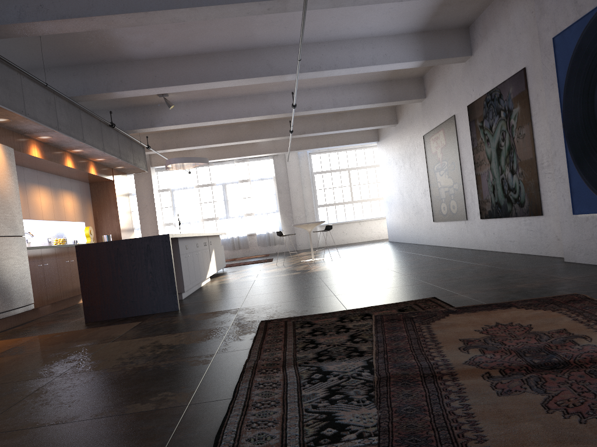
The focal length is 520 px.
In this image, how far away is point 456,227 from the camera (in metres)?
11.0

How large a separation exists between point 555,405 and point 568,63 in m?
5.08

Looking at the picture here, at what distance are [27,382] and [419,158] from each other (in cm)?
1096

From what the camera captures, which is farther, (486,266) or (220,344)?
(486,266)

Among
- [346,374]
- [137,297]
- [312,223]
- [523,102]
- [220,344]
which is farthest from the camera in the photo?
[312,223]

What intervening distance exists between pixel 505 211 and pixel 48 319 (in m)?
7.13

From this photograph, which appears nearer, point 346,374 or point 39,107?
point 346,374

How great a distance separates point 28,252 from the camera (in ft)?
24.2

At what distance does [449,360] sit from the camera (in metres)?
2.73

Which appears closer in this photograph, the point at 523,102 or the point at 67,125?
the point at 523,102

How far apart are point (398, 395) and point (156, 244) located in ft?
15.8

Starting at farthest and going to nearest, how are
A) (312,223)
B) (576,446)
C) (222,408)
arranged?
(312,223) > (222,408) > (576,446)

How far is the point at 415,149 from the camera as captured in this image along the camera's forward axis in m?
13.3

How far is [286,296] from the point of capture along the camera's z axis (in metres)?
6.46

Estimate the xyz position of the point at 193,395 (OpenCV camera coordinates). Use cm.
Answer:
(-68, 87, 279)

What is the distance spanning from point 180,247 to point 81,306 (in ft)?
7.49

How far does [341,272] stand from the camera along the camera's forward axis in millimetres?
8814

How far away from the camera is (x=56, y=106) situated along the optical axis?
7.77m

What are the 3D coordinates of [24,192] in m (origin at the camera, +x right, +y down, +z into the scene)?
(-4.94, -0.70, 8.60)

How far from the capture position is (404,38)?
8.97m

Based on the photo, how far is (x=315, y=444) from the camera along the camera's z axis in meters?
1.91

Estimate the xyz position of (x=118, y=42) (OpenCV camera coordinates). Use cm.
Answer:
(-305, -292, 781)

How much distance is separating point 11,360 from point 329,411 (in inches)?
139
